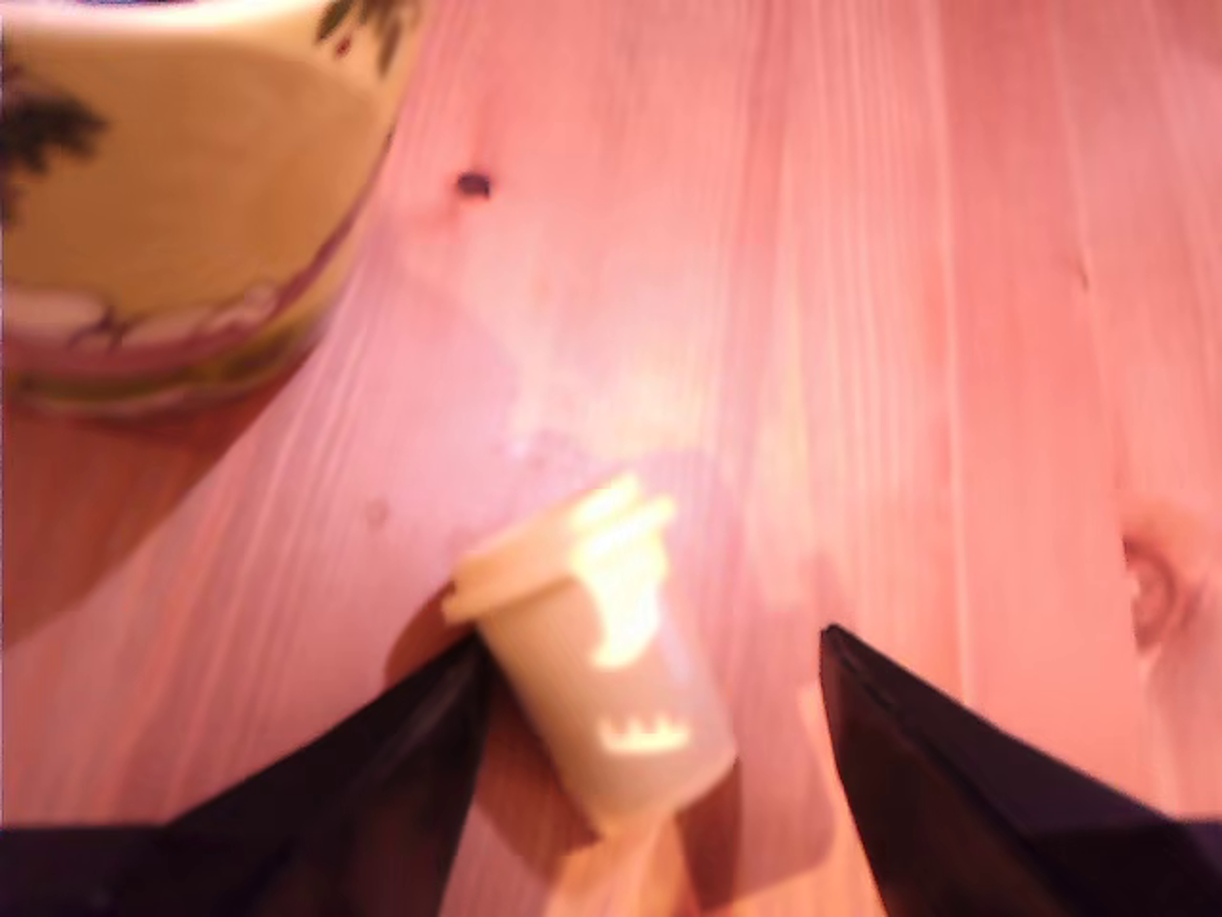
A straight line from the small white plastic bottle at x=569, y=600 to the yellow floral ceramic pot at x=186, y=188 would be 65 mm long.
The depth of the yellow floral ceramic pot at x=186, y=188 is 85 mm.
